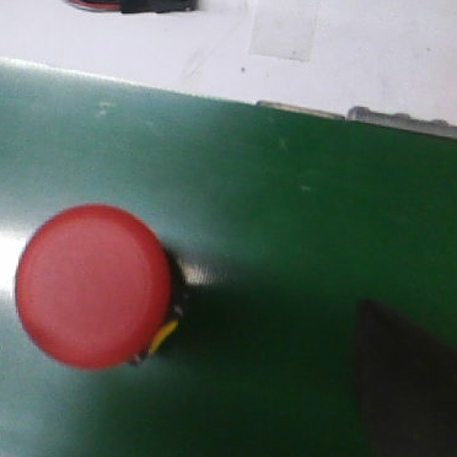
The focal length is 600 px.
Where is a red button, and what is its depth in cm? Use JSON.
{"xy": [93, 278], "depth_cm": 13.0}
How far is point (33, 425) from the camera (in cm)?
20.8
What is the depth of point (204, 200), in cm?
21.8
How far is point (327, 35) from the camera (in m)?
0.300
